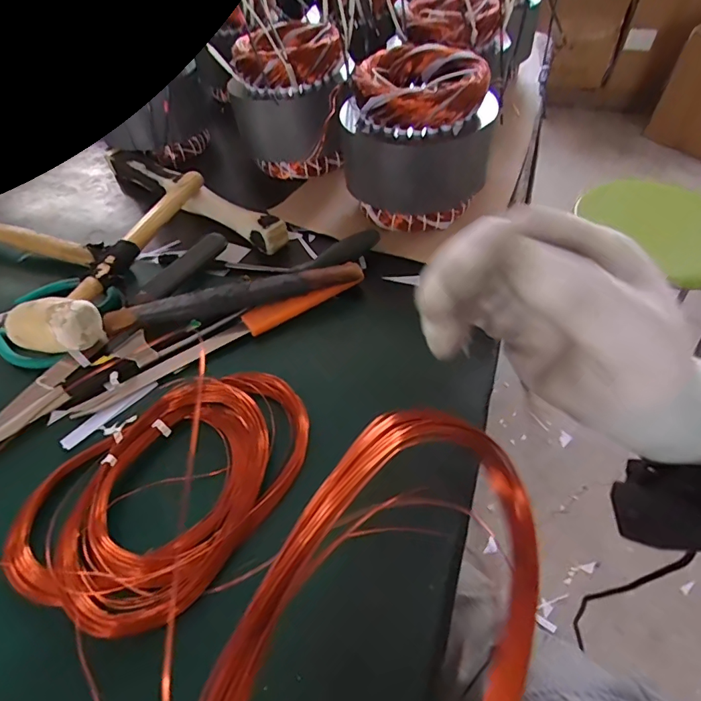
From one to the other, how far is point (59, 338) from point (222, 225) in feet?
0.744

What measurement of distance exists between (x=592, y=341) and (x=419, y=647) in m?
0.192

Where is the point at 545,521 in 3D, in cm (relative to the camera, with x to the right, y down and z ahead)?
(44.3, 38.8, 104.6)

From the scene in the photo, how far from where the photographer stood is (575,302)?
16.9 cm

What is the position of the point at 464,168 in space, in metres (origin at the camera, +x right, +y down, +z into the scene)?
(0.118, -0.188, 0.476)

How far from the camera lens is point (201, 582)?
0.905 ft

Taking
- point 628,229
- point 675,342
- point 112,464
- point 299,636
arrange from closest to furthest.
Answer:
point 675,342 → point 299,636 → point 112,464 → point 628,229

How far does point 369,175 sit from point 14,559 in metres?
0.431

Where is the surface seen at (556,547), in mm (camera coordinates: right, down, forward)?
(453, 434, 1013)

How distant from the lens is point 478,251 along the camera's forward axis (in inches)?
6.50

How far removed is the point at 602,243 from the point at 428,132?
0.298m

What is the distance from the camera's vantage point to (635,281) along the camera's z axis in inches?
7.26

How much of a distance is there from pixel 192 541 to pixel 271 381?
0.411ft

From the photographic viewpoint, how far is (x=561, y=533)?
1.026 meters

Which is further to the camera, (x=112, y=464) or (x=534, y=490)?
(x=534, y=490)

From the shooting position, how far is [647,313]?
0.170m

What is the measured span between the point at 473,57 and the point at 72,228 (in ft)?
1.598

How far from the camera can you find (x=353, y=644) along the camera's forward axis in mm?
255

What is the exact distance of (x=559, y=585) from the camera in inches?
38.31

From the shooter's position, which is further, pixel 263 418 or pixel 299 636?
pixel 263 418

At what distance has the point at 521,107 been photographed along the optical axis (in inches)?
27.51

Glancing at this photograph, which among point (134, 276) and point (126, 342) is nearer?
point (126, 342)

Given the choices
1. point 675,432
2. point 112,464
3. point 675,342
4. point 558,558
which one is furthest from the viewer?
point 558,558
